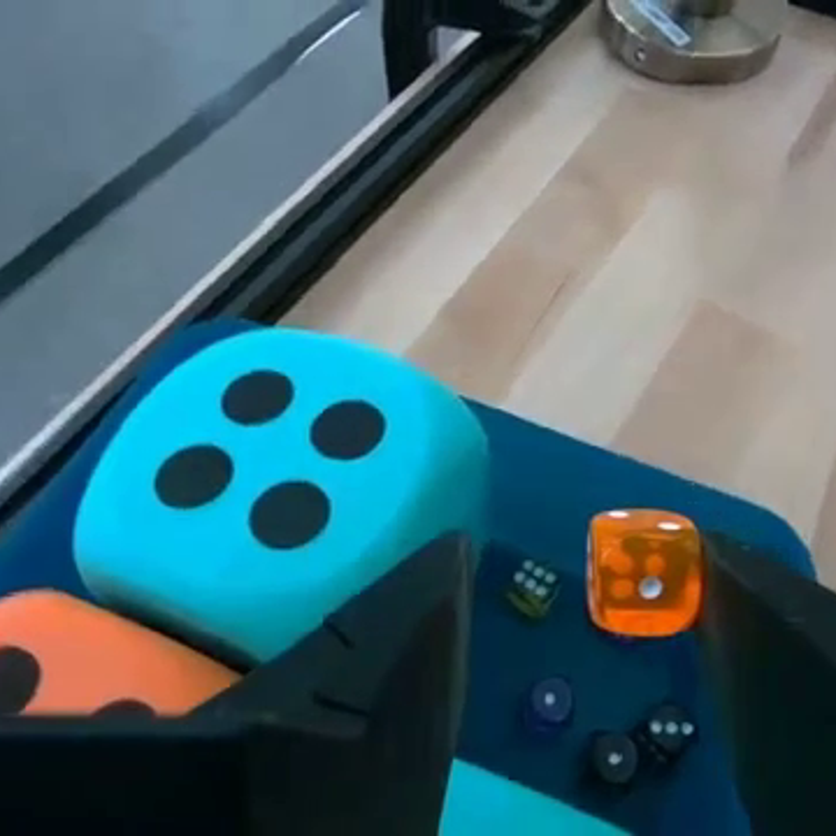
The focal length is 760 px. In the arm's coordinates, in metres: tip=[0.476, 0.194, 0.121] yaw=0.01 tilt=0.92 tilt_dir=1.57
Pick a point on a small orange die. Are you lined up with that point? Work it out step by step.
Small orange die: at (644, 572)
Where the gripper would land if lowered vertically: (584, 556)
Gap right in the picture ≈ 0.007 m
Gap up in the picture ≈ -0.006 m
Picture right, in the arm's axes = (cos(yaw), sin(yaw)) = (cos(0.01), sin(0.01)) = (1.000, 0.010)
Picture up, in the arm's axes = (-sin(yaw), cos(yaw)) = (-0.010, 1.000)
Move = gap right × picture right + gap up × picture up = 0.007 × (1.000, 0.010) + (-0.006) × (-0.010, 1.000) = (0.007, -0.006) m
Target = tip + move = (0.476, 0.194) + (0.007, -0.006) = (0.483, 0.188) m
Distance to move = √(0.007² + (-0.006)²) = 0.009 m
Lined up (within 0.02 m)? 0.009 < 0.02, so yes
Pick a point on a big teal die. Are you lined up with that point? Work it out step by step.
Big teal die: at (293, 465)
Where the gripper would land if lowered vertically: (584, 556)
Gap right in the picture ≈ -0.060 m
Gap up in the picture ≈ 0.041 m
Picture right, in the arm's axes = (cos(yaw), sin(yaw)) = (cos(0.01), sin(0.01)) = (1.000, 0.010)
Picture up, in the arm's axes = (-sin(yaw), cos(yaw)) = (-0.010, 1.000)
Move = gap right × picture right + gap up × picture up = -0.060 × (1.000, 0.010) + 0.041 × (-0.010, 1.000) = (-0.060, 0.040) m
Target = tip + move = (0.476, 0.194) + (-0.060, 0.040) = (0.416, 0.234) m
Distance to move = √((-0.060)² + 0.040²) = 0.072 m
Lined up (within 0.02 m)? 0.072 ≥ 0.02, so no
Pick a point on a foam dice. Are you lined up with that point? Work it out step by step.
Foam dice: at (40, 653)
Where the gripper would land if lowered vertically: (584, 556)
Gap right in the picture ≈ -0.106 m
Gap up in the picture ≈ -0.001 m
Picture right, in the arm's axes = (cos(yaw), sin(yaw)) = (cos(0.01), sin(0.01)) = (1.000, 0.010)
Picture up, in the arm's axes = (-sin(yaw), cos(yaw)) = (-0.010, 1.000)
Move = gap right × picture right + gap up × picture up = -0.106 × (1.000, 0.010) + (-0.001) × (-0.010, 1.000) = (-0.106, -0.002) m
Target = tip + move = (0.476, 0.194) + (-0.106, -0.002) = (0.370, 0.192) m
Distance to move = √((-0.106)² + (-0.002)²) = 0.106 m
Lined up (within 0.02 m)? 0.106 ≥ 0.02, so no
